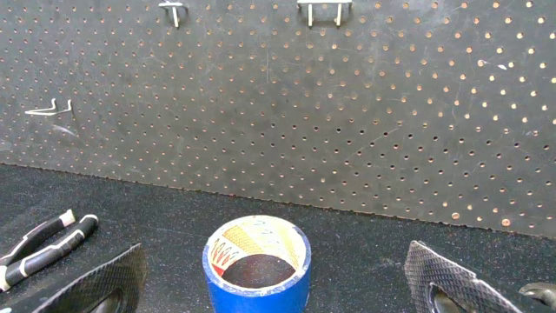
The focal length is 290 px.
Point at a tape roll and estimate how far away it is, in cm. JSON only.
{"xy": [257, 248], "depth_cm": 29.1}
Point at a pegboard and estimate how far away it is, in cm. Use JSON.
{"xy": [380, 116], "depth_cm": 31.2}
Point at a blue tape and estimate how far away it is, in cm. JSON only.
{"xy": [281, 299], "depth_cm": 20.8}
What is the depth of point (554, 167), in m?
0.291
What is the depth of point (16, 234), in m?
0.333
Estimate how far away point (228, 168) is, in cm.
38.0
